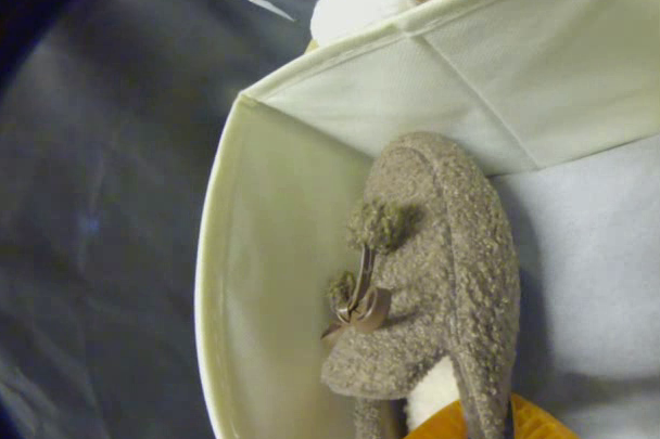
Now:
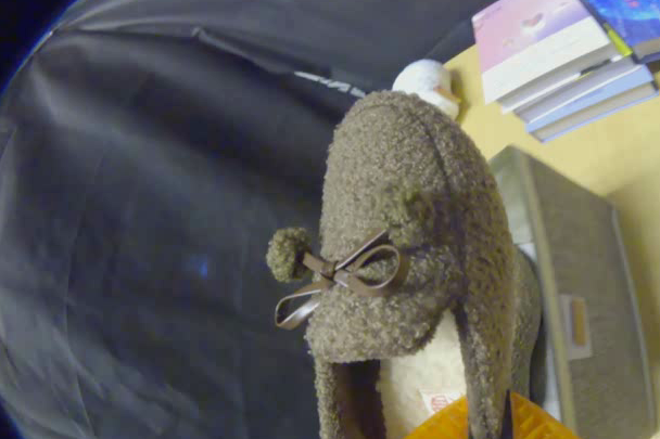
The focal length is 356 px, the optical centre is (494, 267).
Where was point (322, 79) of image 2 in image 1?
out of view
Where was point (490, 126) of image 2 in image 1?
hidden
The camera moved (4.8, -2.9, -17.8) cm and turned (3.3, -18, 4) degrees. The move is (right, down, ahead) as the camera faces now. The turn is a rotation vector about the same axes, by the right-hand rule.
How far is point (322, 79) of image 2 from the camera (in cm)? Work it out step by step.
In image 1: out of view, so can't triangulate
Depth by eye: about 72.9 cm
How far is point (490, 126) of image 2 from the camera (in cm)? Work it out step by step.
In image 1: hidden, so can't triangulate
Depth by eye: about 50.4 cm
